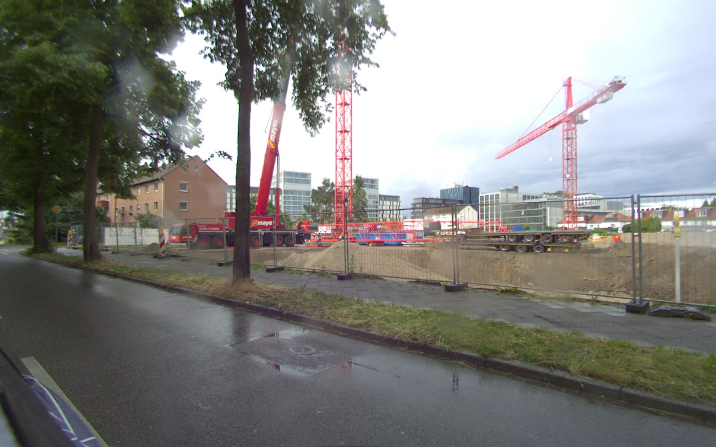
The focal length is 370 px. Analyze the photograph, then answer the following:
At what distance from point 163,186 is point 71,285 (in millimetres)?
45842

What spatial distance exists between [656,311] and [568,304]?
4.08m

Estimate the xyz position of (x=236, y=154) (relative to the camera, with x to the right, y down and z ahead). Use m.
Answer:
(-2.73, -1.55, 8.77)

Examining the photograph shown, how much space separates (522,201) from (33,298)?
10.9 m

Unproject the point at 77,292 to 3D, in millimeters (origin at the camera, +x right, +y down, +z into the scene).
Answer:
(-6978, 1736, 9427)

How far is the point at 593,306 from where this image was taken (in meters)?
21.0

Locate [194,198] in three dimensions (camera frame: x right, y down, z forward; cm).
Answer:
(-2348, -340, 5544)

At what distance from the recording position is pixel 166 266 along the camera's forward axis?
15734mm

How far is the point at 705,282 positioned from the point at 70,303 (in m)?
29.8

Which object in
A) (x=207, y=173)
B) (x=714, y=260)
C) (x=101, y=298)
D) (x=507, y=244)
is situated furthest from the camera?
(x=207, y=173)

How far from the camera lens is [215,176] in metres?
58.1

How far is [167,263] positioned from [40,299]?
9209mm

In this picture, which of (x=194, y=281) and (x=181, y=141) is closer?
(x=194, y=281)

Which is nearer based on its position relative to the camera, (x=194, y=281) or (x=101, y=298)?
(x=101, y=298)

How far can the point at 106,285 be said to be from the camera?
1092 cm

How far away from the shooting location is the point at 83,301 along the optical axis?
812cm

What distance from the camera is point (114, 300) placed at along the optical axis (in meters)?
8.37

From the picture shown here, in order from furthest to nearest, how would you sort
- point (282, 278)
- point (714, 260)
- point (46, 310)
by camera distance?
point (714, 260) → point (282, 278) → point (46, 310)

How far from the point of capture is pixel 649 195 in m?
6.37

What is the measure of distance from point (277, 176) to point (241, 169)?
36596 millimetres

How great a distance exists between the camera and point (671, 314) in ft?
60.9

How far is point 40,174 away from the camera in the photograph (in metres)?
23.3

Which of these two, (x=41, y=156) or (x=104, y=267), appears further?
(x=41, y=156)
